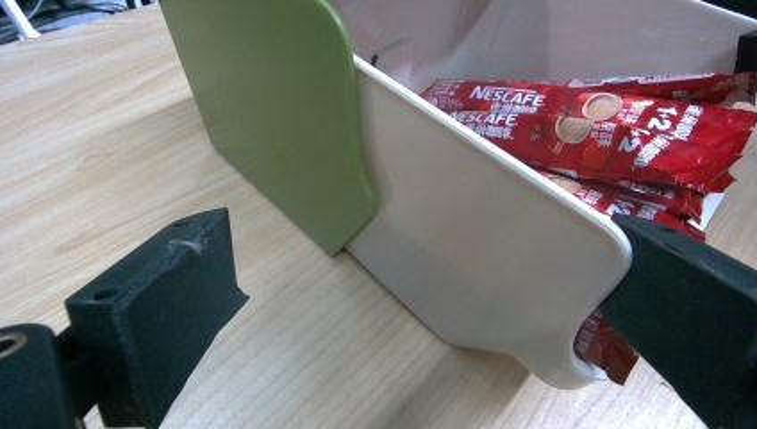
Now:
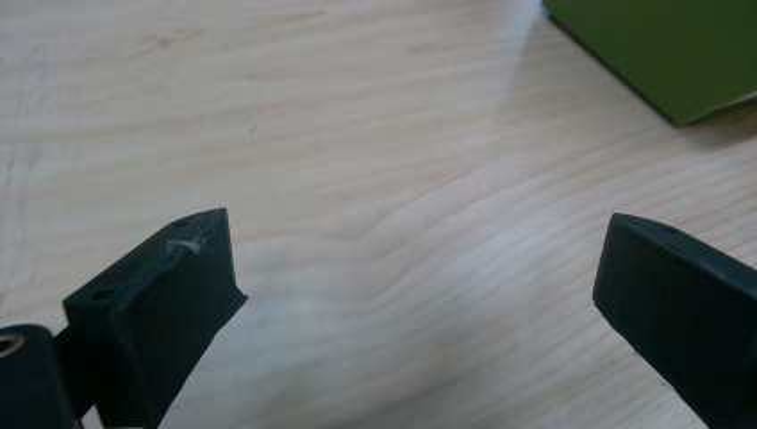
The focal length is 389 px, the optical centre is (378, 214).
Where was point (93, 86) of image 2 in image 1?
out of view
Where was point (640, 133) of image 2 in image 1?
[300, 275]
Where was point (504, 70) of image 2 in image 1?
hidden
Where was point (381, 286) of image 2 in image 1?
out of view
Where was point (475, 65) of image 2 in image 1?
[137, 244]
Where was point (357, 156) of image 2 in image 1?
out of view
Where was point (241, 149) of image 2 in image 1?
out of view
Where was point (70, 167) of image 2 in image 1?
out of view
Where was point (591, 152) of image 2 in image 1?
[249, 320]
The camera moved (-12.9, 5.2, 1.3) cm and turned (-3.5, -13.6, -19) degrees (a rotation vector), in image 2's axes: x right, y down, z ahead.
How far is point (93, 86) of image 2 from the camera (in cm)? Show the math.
Match in image 1: out of view, so can't triangulate
Estimated depth ≈ 19.4 cm
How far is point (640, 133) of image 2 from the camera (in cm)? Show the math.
Match in image 1: (300, 275)
Lens distortion: small
Corrected for the turn = (300, 275) rotated by (3.5, 13.6, 19) degrees = (381, 237)
Shift in x = 381 - 640 = -259 px
Pixels from centre = 381 - 378 = 3 px
Depth = (focal length · move right - pixels from centre · move ahead) / shift = (389 · (-12.9) - 3 · 1.3) / (-259) = (-5018.1 - 3.9) / (-259) = -5022 / (-259) = 19.4 cm
